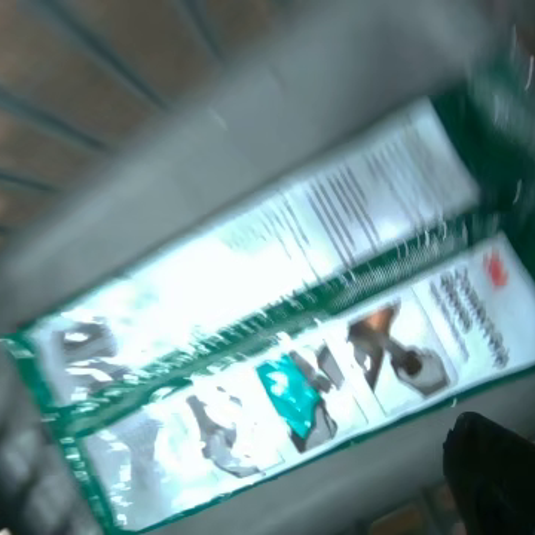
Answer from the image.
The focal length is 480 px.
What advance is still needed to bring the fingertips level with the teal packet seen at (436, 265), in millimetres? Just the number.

139

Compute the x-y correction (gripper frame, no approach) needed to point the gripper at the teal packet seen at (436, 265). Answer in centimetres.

right by 11.0; down by 2.9

